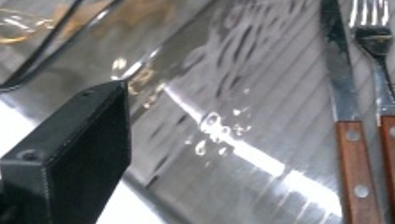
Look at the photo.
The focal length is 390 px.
<question>Estimate the distance from the camera to the wooden-handled knife at column 336, row 65. [centimetres]</question>
<answer>Estimated at 21.4 cm.</answer>
<question>How far is the point at column 116, row 198 from the wooden-handled knife at column 336, row 65? [centimetres]</question>
<answer>Roughly 13.9 cm in a straight line.</answer>
<question>In this image, which is closer: the point at column 301, row 65 or the point at column 16, row 96?</question>
<answer>The point at column 16, row 96 is nearer the lens.</answer>
<question>Please verify whether the lens is less than 40 cm from the point at column 387, row 73. (Y/N)</question>
<answer>Y</answer>
<question>The point at column 132, row 203 is how far from the camera? [centimetres]</question>
<answer>The camera is 20.2 cm from the point at column 132, row 203.</answer>
<question>How far away does the point at column 116, row 198 sit from the point where this was shot? [centimetres]</question>
<answer>20.5 cm.</answer>
<question>Is the point at column 374, row 123 further back in the scene than the point at column 167, row 52? (Y/N)</question>
<answer>Y</answer>
